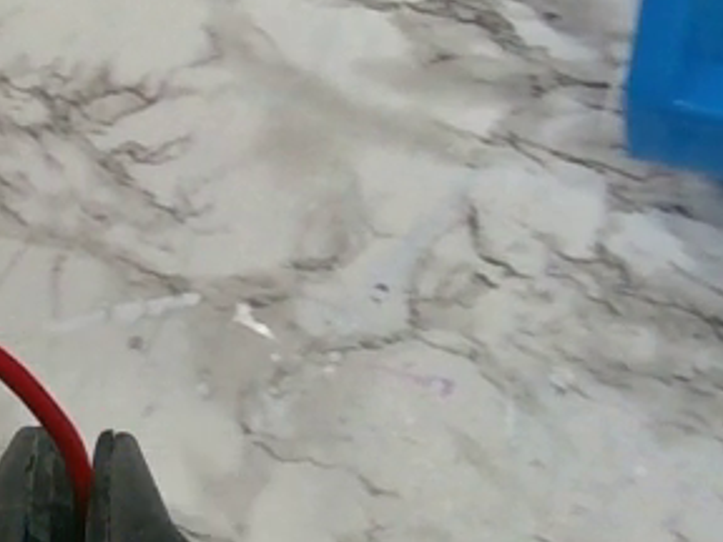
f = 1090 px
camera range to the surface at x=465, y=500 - 32 centimeters
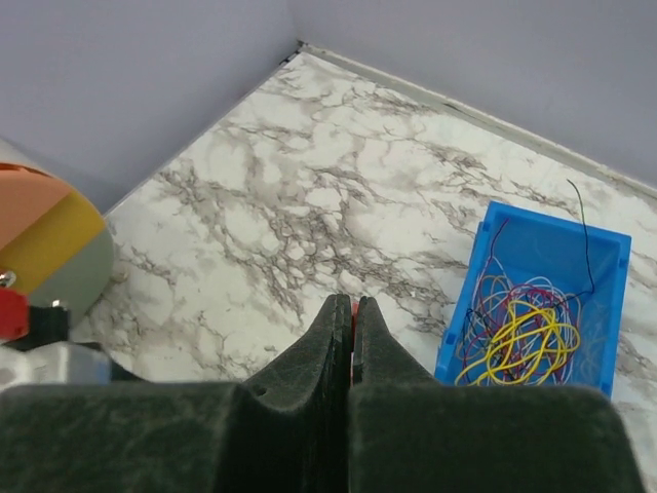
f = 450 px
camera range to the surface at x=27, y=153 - 65 centimeters
